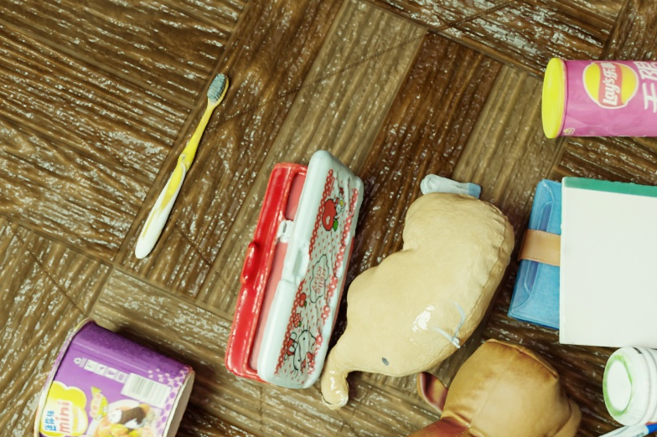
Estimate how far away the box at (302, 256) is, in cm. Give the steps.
Edges: (322, 151), (269, 383)
Physical size across the line of sight ≈ 20.6 cm
Size in the image = √((322 − 269)² + (383 − 151)²) = 238 px
Focal length ≈ 770 px
Depth = focal length × physical size / size in the image = 770 × 20.6 / 238 = 66.6 cm
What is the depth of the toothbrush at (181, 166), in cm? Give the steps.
Edges: (224, 75), (138, 258)
Physical size across the line of sight ≈ 18.8 cm
Size in the image = √((224 − 138)² + (258 − 75)²) = 202 px
Depth = focal length × physical size / size in the image = 770 × 18.8 / 202 = 71.7 cm
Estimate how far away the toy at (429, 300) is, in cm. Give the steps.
Edges: (491, 203), (333, 408)
Physical size across the line of sight ≈ 22.2 cm
Size in the image = √((491 − 333)² + (408 − 203)²) = 259 px
Depth = focal length × physical size / size in the image = 770 × 22.2 / 259 = 66.0 cm
